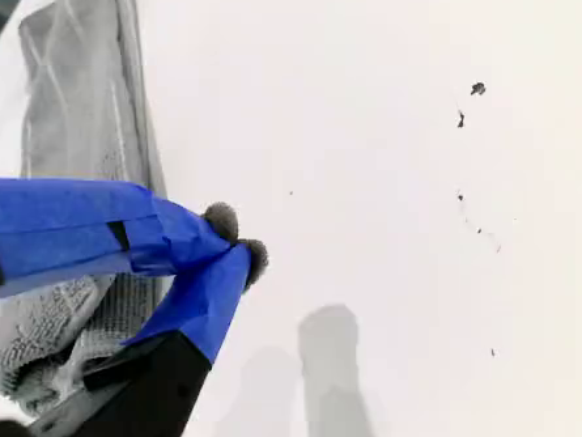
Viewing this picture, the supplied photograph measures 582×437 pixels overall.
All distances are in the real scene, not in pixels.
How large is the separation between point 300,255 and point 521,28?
0.082m

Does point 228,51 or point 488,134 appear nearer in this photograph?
point 488,134

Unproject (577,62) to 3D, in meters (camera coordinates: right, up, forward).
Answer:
(0.061, 0.033, 0.125)

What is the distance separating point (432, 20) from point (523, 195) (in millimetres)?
61

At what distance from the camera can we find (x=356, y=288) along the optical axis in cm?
15.2

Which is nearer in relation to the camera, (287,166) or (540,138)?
(540,138)

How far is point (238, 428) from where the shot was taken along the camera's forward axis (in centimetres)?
16.8

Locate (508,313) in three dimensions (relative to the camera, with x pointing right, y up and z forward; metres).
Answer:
(0.044, -0.019, 0.121)

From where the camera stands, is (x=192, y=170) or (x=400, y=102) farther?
(x=192, y=170)

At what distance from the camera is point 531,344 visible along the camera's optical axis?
0.116 metres

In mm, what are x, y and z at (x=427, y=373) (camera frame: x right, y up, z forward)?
(30, -34, 131)

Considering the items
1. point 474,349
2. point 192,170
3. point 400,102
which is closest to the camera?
point 474,349

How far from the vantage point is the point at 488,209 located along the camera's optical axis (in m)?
0.131

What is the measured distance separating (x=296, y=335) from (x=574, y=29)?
0.101m

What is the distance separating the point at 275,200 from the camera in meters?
0.186

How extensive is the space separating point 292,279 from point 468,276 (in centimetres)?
5.6

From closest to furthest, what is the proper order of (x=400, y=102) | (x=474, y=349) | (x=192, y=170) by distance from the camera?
1. (x=474, y=349)
2. (x=400, y=102)
3. (x=192, y=170)

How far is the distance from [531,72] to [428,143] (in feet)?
0.094

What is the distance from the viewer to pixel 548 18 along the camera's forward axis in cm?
13.3

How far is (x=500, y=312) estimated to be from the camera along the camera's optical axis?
12.2cm

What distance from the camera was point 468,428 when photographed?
12.1cm

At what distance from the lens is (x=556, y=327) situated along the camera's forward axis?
0.373 ft

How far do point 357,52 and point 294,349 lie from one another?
90 mm
